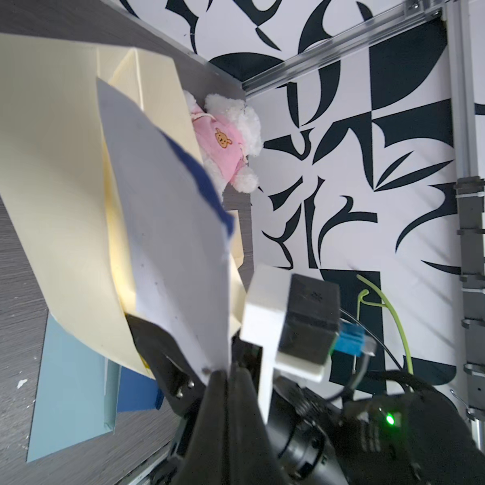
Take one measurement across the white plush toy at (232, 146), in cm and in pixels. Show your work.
Physical size ≈ 21.1 cm
Edges: (219, 95), (244, 192)
Size in pixels = √((244 - 219)² + (192 - 95)²) = 100 px
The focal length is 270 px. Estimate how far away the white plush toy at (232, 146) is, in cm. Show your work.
Distance = focal length × physical size / size in pixels = 270 × 21.1 / 100 = 57.0 cm
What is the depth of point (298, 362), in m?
0.138
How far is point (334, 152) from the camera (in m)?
0.655
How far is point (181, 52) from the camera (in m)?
0.577
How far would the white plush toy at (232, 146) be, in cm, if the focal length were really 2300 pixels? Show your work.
Distance = focal length × physical size / size in pixels = 2300 × 21.1 / 100 = 485.3 cm
